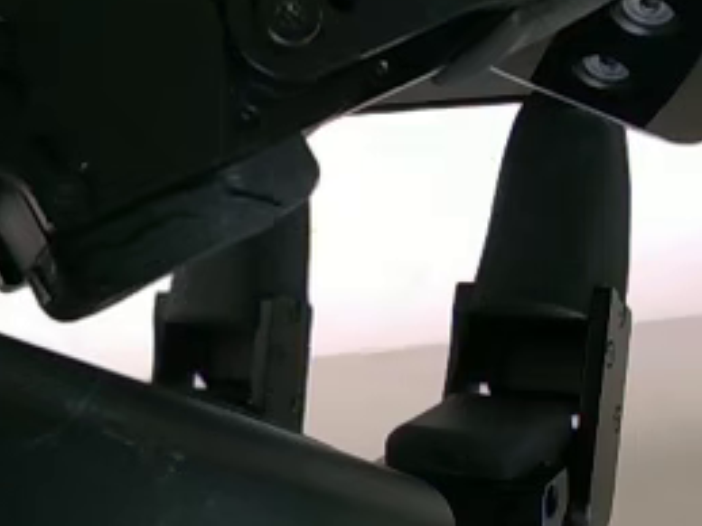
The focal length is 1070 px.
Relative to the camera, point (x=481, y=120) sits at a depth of 323 mm.
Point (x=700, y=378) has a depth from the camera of 1016 mm.
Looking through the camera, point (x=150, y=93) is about 82 mm away.
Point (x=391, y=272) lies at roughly 508 mm from the camera.
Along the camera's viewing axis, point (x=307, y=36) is 86 mm out.
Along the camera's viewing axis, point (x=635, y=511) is 1013 mm out.
